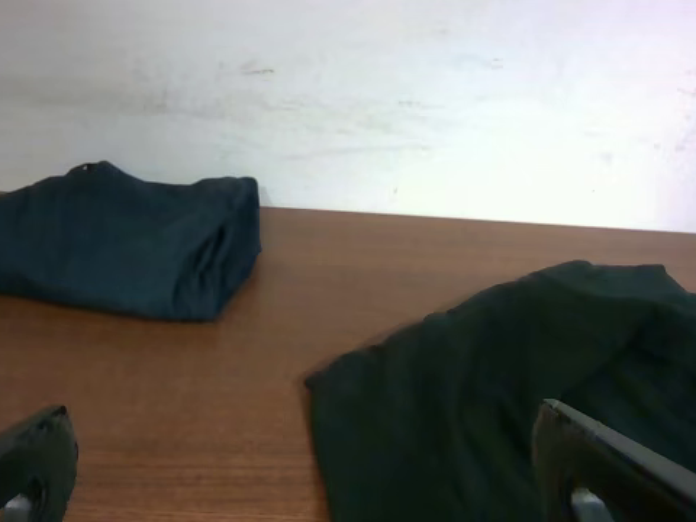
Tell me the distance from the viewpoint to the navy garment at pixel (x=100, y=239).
16.6 inches
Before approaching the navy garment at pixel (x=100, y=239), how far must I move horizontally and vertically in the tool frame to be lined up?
left 7.4 inches and down 3.8 inches
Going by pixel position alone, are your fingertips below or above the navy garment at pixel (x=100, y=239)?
below
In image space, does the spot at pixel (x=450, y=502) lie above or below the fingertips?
below
